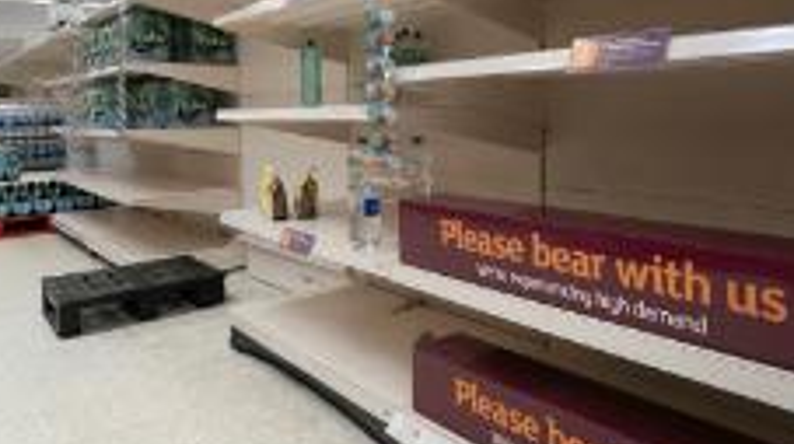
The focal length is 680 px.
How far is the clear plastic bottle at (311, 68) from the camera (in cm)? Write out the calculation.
Endpoints: (311, 40), (311, 105)
Actual span ≈ 27.0 cm
Span in the image = 105 - 40 = 65 px
Distance = focal length * actual span / span in the image = 680 * 27.0 / 65 = 282.5 cm
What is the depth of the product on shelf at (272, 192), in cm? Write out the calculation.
Endpoints: (269, 165), (277, 221)
Actual span ≈ 22.0 cm
Span in the image = sqrt((277 - 269)^2 + (221 - 165)^2) = 57 px
Distance = focal length * actual span / span in the image = 680 * 22.0 / 57 = 262.5 cm
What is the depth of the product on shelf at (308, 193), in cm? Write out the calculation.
Endpoints: (308, 172), (307, 220)
Actual span ≈ 18.9 cm
Span in the image = sqrt((308 - 307)^2 + (220 - 172)^2) = 48 px
Distance = focal length * actual span / span in the image = 680 * 18.9 / 48 = 267.7 cm
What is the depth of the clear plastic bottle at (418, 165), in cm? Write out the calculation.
Endpoints: (415, 133), (421, 197)
Actual span ≈ 22.8 cm
Span in the image = sqrt((421 - 415)^2 + (197 - 133)^2) = 64 px
Distance = focal length * actual span / span in the image = 680 * 22.8 / 64 = 242.2 cm
